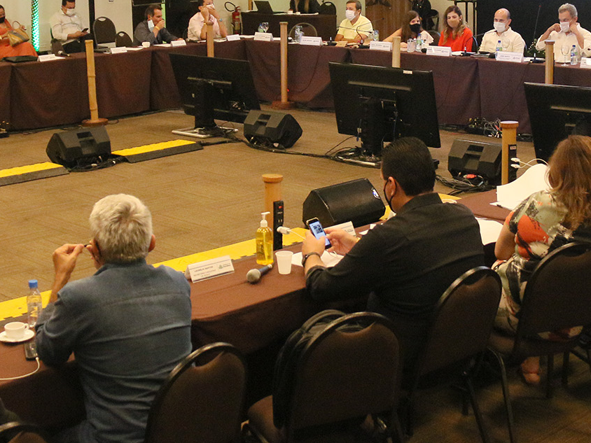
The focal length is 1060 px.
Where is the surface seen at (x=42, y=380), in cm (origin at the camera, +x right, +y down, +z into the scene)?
(-75, 47, 317)

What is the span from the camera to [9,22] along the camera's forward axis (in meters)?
13.5

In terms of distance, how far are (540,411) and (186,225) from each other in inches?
134

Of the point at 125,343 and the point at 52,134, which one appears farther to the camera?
the point at 52,134

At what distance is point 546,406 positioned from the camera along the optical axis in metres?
4.36

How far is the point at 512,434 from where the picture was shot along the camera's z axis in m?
3.93

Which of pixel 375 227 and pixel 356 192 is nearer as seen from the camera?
pixel 375 227

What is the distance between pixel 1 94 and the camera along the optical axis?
1041 centimetres

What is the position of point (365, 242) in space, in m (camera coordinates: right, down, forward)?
(0.23, 0.07, 3.54)

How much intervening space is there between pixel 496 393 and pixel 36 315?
1.95 metres

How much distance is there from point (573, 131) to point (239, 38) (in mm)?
6675

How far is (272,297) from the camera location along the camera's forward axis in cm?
368

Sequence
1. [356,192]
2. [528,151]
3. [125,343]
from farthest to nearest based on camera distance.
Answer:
1. [528,151]
2. [356,192]
3. [125,343]

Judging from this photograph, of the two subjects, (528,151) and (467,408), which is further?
(528,151)

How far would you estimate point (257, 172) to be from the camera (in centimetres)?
869

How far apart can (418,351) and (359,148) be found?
5504 millimetres

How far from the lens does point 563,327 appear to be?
156 inches

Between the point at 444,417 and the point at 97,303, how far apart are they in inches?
72.7

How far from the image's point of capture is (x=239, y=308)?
3.57m

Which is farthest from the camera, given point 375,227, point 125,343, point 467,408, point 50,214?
point 50,214

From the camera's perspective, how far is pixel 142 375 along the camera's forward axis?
3.00 meters

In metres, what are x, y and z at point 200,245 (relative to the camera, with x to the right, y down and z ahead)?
(-0.60, 0.15, 6.71)

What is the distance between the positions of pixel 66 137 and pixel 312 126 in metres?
2.73
